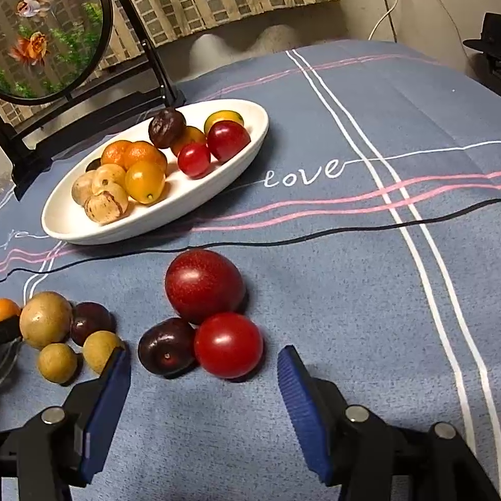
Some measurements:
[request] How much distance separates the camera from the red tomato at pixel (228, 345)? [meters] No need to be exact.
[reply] 0.13m
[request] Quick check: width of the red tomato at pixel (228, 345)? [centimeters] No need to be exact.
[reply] 3cm
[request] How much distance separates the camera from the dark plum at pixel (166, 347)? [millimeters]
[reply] 153mm
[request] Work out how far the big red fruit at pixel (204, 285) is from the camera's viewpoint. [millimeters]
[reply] 152mm
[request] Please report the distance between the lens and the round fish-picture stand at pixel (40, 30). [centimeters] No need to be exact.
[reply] 37cm
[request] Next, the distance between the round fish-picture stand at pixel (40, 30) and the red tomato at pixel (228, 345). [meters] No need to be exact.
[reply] 0.58m
